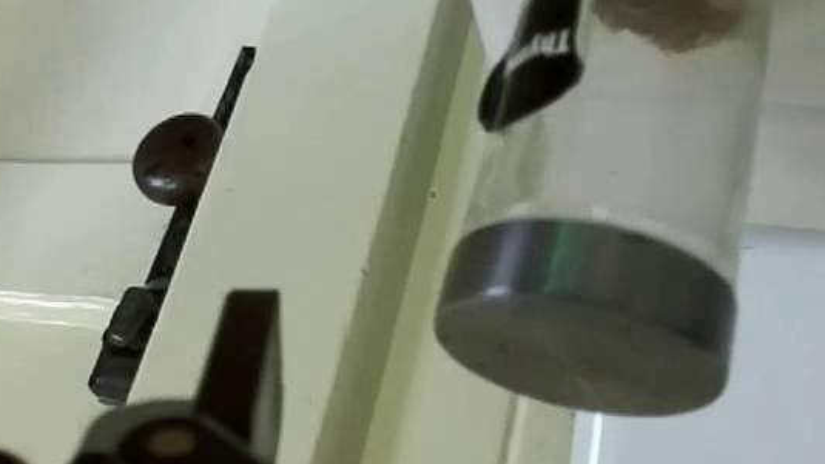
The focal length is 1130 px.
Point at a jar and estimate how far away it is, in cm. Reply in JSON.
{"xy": [643, 100], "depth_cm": 17.6}
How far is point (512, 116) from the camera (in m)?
0.182
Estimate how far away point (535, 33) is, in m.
0.189
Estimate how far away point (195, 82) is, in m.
0.755
